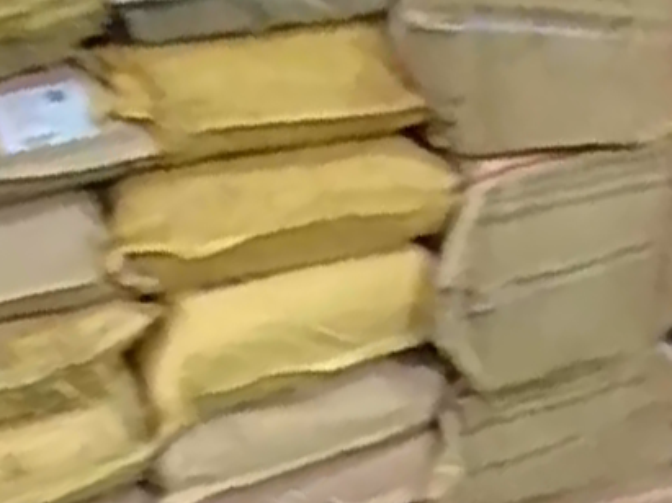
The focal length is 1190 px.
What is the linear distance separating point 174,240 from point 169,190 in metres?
0.059

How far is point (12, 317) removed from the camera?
1316 millimetres

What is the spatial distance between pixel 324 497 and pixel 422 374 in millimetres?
201

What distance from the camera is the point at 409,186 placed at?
56.81 inches

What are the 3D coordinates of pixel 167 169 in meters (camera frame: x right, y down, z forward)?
(-0.189, -0.093, 1.330)

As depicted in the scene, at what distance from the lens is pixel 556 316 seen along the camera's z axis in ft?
5.108

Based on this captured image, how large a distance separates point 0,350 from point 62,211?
17.3 cm

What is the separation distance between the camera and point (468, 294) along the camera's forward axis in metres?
1.475

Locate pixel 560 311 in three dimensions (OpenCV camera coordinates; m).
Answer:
(0.290, 0.078, 1.554)

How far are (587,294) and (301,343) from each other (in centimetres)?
39.1

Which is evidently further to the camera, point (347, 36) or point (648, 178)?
point (648, 178)

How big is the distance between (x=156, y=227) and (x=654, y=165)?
24.79 inches

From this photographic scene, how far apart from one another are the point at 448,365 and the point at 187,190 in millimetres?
426

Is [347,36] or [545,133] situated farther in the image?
[545,133]

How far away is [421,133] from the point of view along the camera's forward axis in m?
1.427

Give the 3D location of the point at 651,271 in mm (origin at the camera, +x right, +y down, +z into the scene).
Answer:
(414, 27, 1581)

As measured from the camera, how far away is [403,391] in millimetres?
1532

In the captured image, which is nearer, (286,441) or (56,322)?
(56,322)

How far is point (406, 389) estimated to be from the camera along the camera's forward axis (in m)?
1.535

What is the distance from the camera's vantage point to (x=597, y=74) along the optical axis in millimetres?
1467

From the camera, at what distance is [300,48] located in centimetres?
131.8
